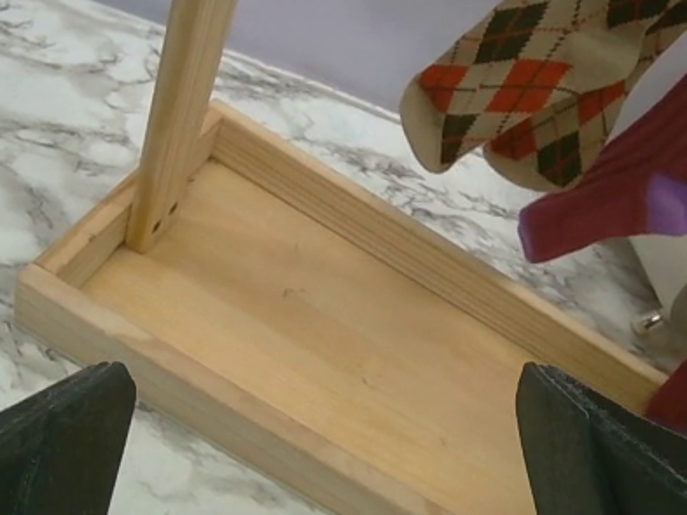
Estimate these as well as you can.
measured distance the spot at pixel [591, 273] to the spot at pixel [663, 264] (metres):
0.090
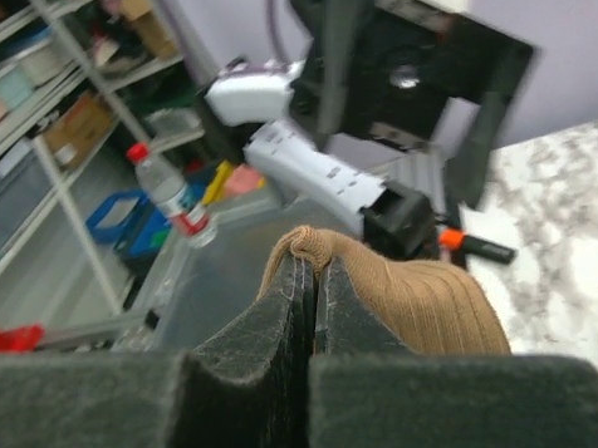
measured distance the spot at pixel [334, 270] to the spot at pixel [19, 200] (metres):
2.353
